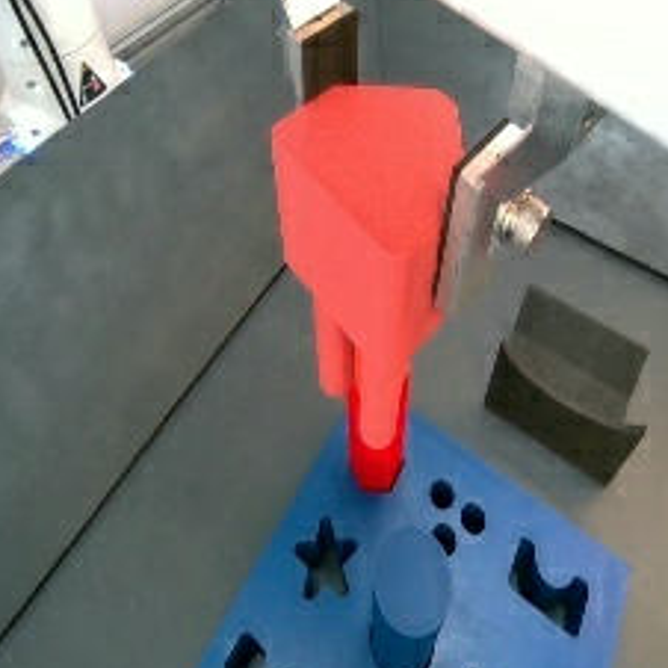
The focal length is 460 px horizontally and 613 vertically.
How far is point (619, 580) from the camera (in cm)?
32.6
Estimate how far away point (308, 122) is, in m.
0.142
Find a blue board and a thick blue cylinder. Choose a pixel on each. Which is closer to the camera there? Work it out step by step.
Blue board: at (536, 601), depth ~ 35.1 cm
Thick blue cylinder: at (412, 574), depth ~ 23.4 cm
Compare the depths: 23.4 < 35.1
Answer: thick blue cylinder
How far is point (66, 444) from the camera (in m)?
0.387
